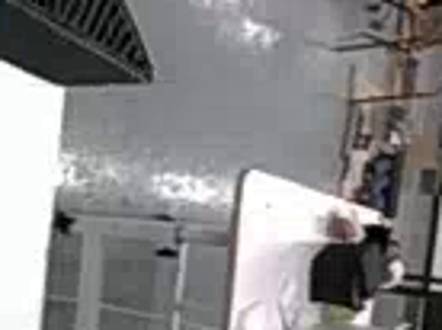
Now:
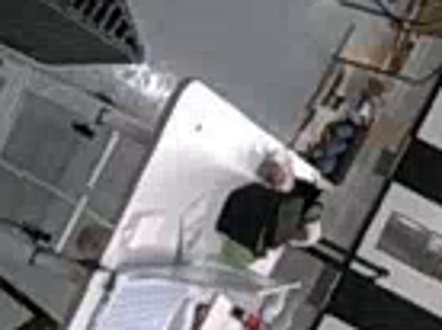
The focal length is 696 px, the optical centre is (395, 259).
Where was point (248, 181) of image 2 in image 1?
[323, 244]
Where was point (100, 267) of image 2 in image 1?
out of view
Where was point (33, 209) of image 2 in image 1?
out of view
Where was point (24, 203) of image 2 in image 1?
out of view
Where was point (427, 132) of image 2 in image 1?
out of view
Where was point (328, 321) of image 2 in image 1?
out of view
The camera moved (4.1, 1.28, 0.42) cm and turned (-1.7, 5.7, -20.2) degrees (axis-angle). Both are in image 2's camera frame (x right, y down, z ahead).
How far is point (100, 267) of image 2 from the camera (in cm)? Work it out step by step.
Match in image 1: out of view, so can't triangulate
Depth ≈ 106.6 cm
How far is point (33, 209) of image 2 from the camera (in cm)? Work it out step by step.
Match in image 1: out of view, so can't triangulate
Depth ≈ 208.7 cm
